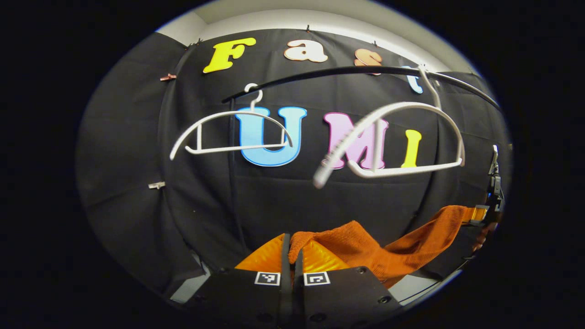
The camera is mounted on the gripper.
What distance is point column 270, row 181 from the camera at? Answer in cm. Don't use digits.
Sixty-eight centimetres.
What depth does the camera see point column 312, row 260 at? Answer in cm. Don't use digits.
Eight centimetres.
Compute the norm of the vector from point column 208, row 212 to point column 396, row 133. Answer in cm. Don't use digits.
One hundred nineteen centimetres.
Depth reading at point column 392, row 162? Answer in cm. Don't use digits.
Sixty-nine centimetres.
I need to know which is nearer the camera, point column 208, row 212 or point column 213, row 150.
Point column 213, row 150.
